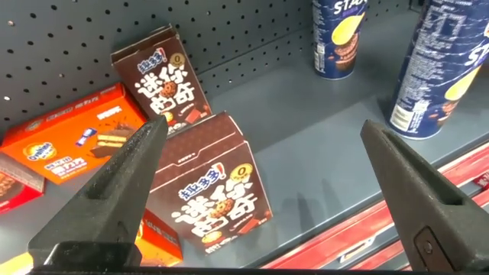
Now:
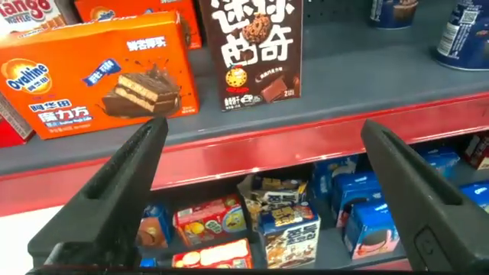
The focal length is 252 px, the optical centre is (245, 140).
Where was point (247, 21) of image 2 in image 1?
[211, 210]
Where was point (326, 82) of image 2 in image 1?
[292, 186]
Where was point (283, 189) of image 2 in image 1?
hidden
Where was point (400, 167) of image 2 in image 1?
on the gripper
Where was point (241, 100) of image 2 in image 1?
[220, 244]
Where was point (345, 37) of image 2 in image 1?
[296, 99]
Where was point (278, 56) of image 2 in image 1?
[246, 211]
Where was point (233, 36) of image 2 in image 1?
[201, 222]
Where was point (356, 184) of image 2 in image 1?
hidden
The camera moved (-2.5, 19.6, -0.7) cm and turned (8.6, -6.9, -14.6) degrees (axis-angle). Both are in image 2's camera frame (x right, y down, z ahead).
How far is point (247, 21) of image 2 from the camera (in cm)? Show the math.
Same point in image 1: (211, 210)
Lens distortion: small
Without the rotation = (211, 210) rotated by (-8.6, 6.9, 14.6) degrees = (218, 244)
Shift in y = 244 - 21 = 223 px
Pixels from centre = 244 - 140 = 104 px
Depth = (focal length · move down - pixels from centre · move ahead) / shift = (252 · 19.6 - 104 · (-0.7)) / 223 = (4939.2 - (-72.8)) / 223 = 5012 / 223 = 22.5 cm
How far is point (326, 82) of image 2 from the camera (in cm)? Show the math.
Same point in image 1: (292, 186)
Lens distortion: small
Without the rotation = (292, 186) rotated by (-8.6, 6.9, 14.6) degrees = (308, 243)
Shift in y = 243 - 82 = 161 px
Pixels from centre = 243 - 140 = 103 px
Depth = (focal length · move down - pixels from centre · move ahead) / shift = (252 · 19.6 - 103 · (-0.7)) / 161 = (4939.2 - (-72.1)) / 161 = 5011.3 / 161 = 31.1 cm
